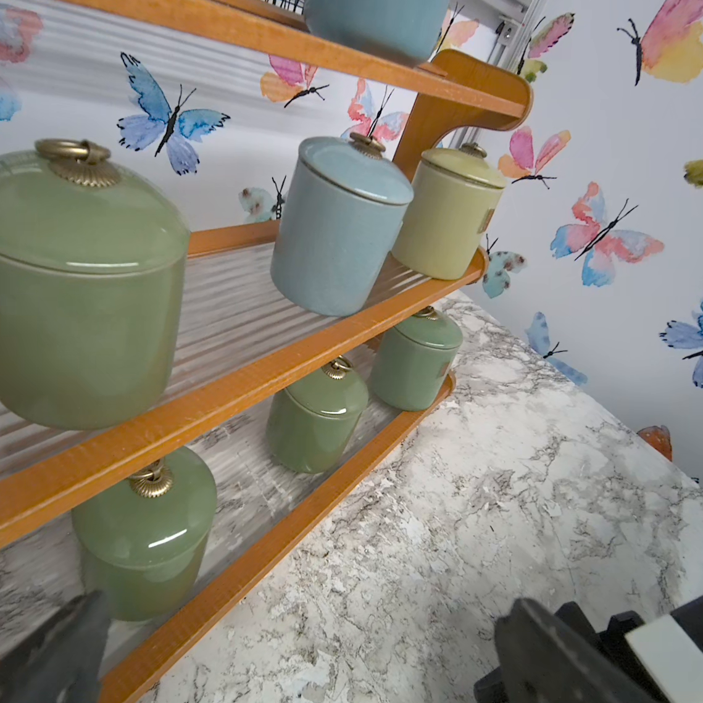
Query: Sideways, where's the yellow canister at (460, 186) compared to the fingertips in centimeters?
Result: right: 13.4
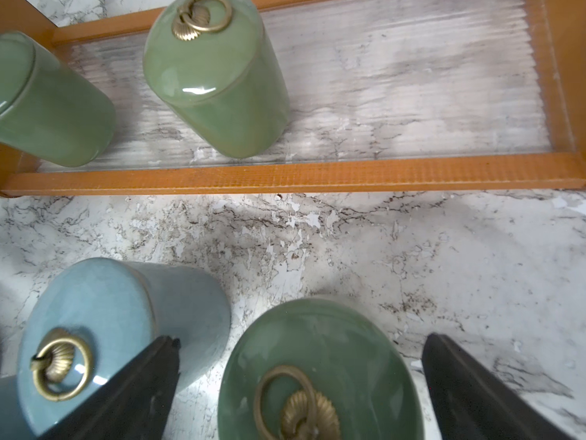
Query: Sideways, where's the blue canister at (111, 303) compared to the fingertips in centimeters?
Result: left: 8.5
